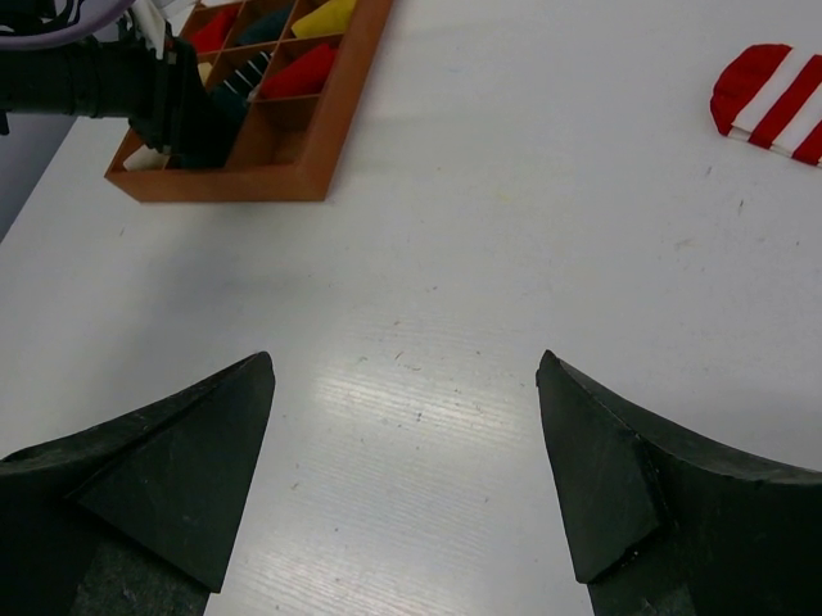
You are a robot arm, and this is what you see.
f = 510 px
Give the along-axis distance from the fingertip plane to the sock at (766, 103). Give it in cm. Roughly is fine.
26 cm
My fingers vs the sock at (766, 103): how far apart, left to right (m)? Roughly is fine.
Right 0.25 m
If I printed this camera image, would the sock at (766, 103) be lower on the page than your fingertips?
No
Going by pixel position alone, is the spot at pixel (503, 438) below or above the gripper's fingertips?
Below
